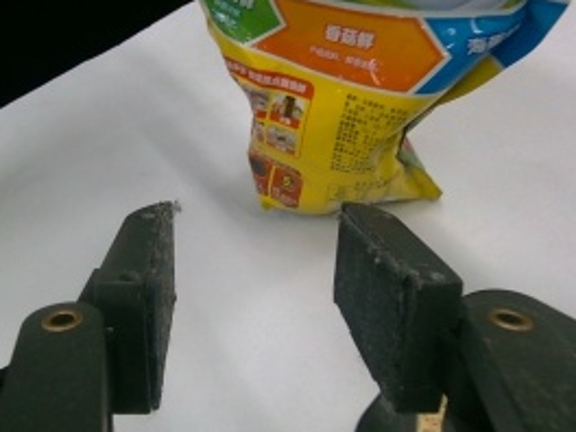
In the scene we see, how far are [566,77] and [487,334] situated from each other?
0.983 feet

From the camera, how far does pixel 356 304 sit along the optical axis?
0.313ft

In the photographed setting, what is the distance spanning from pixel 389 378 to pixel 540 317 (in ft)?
0.079

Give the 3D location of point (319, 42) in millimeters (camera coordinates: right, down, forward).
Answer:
(12, -68, 189)

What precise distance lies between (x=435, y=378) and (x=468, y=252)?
0.185 metres

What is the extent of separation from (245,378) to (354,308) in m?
0.148

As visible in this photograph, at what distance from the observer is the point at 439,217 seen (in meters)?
0.266

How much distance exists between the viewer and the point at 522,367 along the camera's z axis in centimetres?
6.2

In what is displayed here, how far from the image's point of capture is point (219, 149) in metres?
0.325

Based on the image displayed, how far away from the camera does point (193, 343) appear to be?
9.52 inches

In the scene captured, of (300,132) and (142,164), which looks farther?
(142,164)

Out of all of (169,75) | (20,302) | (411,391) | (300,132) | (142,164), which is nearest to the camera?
(411,391)

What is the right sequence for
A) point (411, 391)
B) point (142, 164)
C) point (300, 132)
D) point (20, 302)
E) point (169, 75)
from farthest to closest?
point (169, 75) > point (142, 164) > point (20, 302) > point (300, 132) > point (411, 391)

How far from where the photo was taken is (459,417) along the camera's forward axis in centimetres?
7.2

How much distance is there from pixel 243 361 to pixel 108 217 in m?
0.141

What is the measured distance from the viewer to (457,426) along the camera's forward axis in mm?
73

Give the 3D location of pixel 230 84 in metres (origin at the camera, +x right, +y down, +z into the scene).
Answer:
(-0.046, -0.103, 0.368)

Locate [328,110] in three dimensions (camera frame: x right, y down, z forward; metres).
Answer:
(0.016, -0.043, 0.199)

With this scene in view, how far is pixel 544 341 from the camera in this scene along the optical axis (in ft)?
0.222

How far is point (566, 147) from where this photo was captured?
0.920ft

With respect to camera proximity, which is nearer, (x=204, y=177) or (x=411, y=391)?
(x=411, y=391)

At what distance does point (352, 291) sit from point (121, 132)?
307 mm

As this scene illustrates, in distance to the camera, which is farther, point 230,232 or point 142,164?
point 142,164
